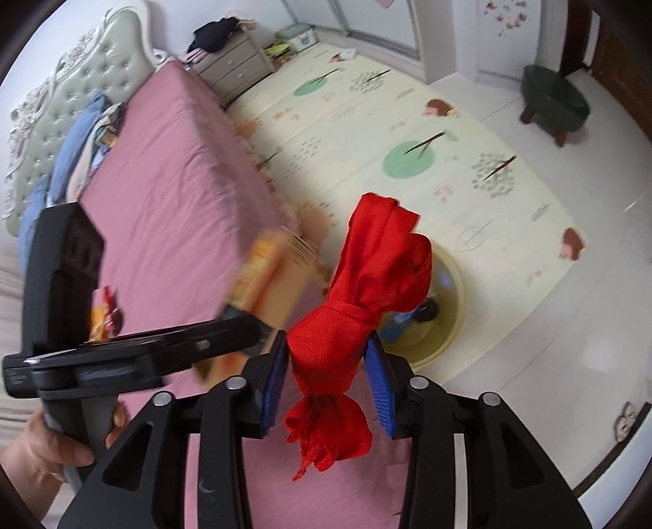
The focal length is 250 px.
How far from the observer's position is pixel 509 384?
1.816 ft

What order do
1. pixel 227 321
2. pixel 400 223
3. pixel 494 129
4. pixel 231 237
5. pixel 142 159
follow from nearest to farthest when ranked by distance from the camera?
pixel 400 223
pixel 227 321
pixel 231 237
pixel 142 159
pixel 494 129

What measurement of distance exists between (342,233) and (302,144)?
464mm

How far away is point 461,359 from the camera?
2.050 feet

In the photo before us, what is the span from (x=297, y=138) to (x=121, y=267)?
863 mm

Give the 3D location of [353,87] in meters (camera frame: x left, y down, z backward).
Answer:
(-0.140, -0.899, -0.956)

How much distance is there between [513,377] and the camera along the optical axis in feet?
1.817

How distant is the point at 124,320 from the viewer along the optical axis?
390 millimetres

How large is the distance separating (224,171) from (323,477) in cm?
52.7

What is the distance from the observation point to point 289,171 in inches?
37.13

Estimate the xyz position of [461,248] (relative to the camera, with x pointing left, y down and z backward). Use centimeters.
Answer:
(-41.8, -7.8, -68.3)

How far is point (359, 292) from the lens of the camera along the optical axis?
10.8 cm

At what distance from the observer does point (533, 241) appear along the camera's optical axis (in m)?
0.593

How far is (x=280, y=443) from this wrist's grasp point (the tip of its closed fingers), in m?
0.195

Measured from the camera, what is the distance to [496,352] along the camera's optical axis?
59.0cm

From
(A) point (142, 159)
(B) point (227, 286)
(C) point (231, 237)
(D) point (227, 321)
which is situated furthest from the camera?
(A) point (142, 159)

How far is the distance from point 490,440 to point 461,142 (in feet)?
3.238

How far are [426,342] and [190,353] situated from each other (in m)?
0.628

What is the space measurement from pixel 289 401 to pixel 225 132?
30.62 inches

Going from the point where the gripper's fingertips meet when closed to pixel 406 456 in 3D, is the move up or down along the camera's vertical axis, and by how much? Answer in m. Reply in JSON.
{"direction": "down", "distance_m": 0.223}

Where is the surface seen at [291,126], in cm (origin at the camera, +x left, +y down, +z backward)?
(15.2, -68.0, -100.9)

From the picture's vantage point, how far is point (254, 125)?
1095mm

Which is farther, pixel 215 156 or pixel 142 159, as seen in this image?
pixel 142 159

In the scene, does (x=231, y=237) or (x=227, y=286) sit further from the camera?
(x=231, y=237)

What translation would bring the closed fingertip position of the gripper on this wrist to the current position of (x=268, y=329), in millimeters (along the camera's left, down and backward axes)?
(37, 0, -26)

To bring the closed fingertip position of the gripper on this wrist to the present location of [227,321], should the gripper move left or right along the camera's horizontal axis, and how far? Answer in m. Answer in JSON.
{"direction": "left", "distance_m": 0.054}

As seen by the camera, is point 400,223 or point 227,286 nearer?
point 400,223
